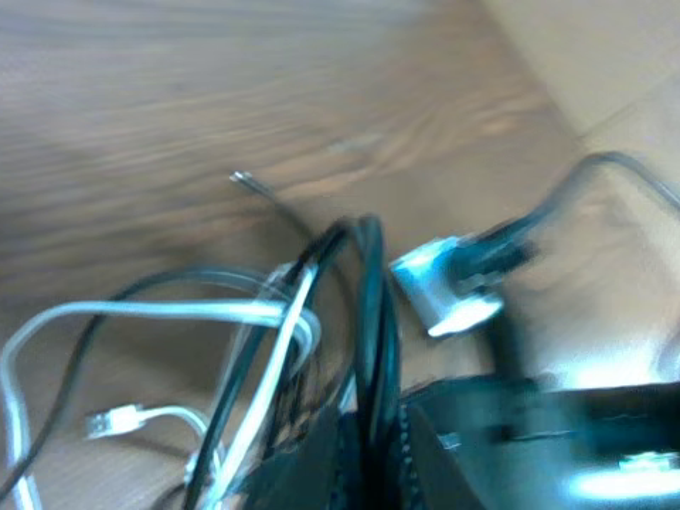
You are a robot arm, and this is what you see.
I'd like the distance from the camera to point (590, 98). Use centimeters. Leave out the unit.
75.3
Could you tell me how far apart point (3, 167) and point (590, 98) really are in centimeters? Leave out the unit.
80.9
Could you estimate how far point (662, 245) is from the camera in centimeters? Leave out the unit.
73.6
